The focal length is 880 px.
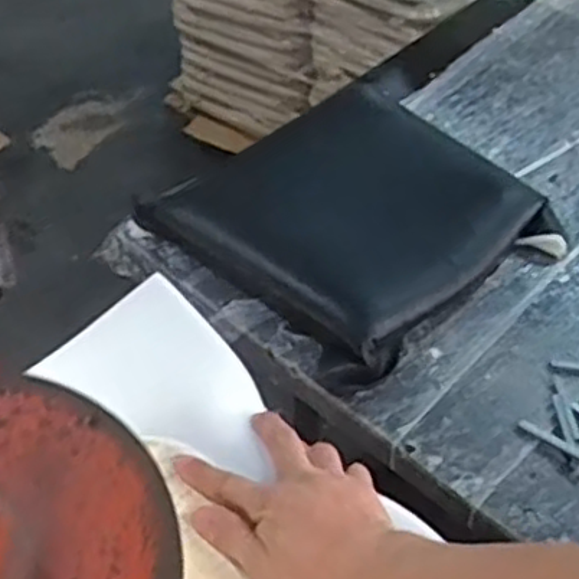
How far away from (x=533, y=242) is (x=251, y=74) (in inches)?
49.16

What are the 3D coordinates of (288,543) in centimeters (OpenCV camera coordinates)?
(0.0, 16.7, 57.5)

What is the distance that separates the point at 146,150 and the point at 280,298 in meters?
1.479

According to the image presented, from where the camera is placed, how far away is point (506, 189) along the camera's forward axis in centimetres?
135.5

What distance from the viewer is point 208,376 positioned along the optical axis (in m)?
0.701

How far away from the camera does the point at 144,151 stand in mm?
2590

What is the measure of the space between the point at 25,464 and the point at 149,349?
0.435 m

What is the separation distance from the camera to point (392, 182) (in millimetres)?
1363

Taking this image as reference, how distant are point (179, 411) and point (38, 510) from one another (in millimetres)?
437

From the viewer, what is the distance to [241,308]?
1264mm

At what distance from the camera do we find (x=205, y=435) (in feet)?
2.266

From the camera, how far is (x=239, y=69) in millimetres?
2383

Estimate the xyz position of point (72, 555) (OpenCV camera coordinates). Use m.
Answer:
(-0.062, 0.076, 0.253)

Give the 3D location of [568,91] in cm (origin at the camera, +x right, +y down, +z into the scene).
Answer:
(50.9, -36.1, 160.3)

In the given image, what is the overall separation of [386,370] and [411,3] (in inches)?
39.21

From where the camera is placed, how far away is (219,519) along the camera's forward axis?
615 millimetres

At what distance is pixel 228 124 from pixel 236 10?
358mm

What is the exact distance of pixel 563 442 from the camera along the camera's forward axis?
1.116m
